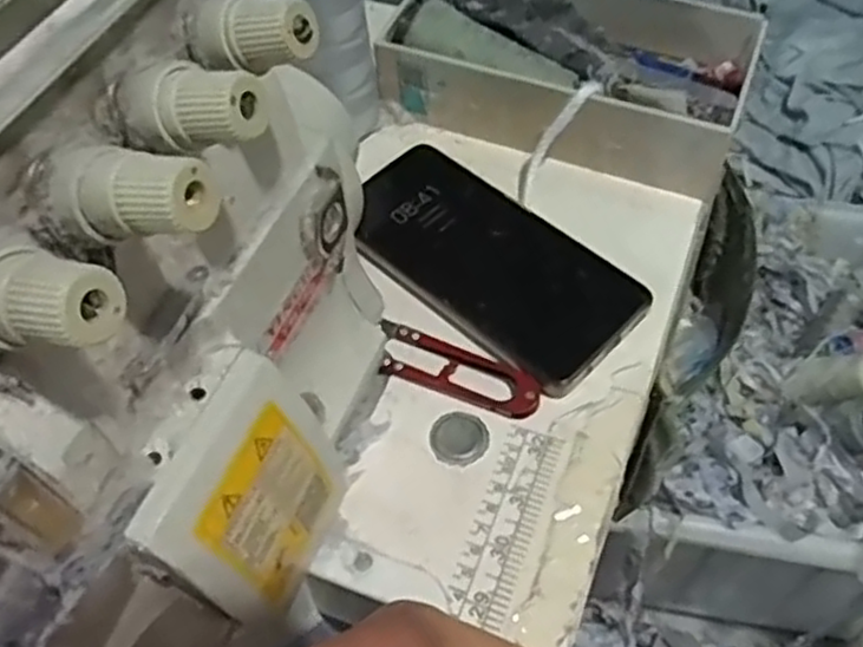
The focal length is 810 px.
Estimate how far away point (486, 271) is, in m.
0.417
